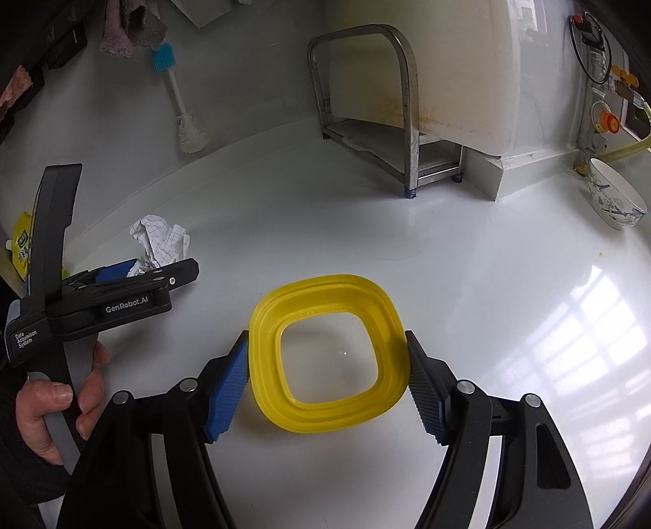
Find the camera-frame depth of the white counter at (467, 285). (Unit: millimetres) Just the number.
159

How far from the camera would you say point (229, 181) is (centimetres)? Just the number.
31.9

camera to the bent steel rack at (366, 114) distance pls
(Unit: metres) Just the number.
0.233

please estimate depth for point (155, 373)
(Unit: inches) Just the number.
6.0

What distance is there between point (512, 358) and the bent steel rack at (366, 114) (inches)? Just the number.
10.6

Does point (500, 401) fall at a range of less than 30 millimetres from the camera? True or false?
false

